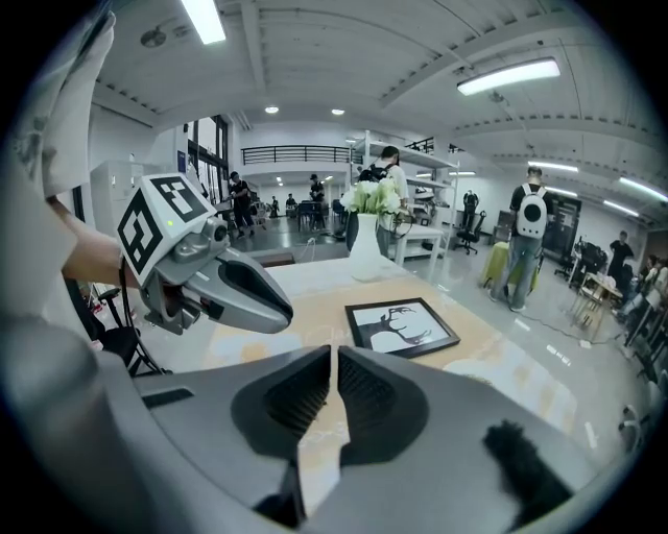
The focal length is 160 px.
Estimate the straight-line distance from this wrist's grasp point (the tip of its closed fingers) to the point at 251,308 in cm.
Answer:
7.7

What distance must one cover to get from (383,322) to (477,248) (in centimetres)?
524.1

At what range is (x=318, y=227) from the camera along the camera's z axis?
4.066 m

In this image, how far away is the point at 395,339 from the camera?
26.6 centimetres

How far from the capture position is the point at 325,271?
0.558 meters

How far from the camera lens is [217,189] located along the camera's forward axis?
3838mm

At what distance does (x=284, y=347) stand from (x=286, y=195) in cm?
504.9

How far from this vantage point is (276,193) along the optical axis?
4.402 metres

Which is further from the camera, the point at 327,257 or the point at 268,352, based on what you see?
the point at 327,257

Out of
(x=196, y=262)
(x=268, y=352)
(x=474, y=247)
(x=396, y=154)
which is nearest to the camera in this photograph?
(x=196, y=262)

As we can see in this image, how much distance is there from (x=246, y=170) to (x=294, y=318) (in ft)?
18.849

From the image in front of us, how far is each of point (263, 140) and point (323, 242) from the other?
3.996 meters

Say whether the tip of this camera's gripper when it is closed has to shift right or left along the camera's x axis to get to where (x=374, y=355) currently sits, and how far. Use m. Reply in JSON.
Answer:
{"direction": "right", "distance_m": 0.030}

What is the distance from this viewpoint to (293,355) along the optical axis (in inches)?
3.54

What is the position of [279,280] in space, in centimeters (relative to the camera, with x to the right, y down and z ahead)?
(-19.6, 4.0, 50.2)

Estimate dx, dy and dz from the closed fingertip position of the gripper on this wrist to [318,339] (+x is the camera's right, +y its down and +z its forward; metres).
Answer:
(-0.030, 0.084, 0.176)

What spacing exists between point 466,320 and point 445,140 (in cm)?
408.1

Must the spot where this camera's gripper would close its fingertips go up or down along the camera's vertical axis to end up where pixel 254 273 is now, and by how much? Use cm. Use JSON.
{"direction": "up", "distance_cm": 4.6}

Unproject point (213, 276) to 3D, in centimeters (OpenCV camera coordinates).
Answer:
(-11.5, 0.8, 12.2)

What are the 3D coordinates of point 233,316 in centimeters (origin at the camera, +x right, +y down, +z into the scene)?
(-9.3, 4.3, 12.1)

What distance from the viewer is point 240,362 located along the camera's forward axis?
0.223 m

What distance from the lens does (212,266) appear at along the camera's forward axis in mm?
130

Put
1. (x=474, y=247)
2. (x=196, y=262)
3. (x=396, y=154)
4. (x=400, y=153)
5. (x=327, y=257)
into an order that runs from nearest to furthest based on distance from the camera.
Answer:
(x=196, y=262) → (x=396, y=154) → (x=400, y=153) → (x=327, y=257) → (x=474, y=247)

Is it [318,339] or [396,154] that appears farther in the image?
[396,154]

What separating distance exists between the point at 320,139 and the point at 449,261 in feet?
15.495

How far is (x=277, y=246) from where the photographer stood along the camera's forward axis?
279.9cm
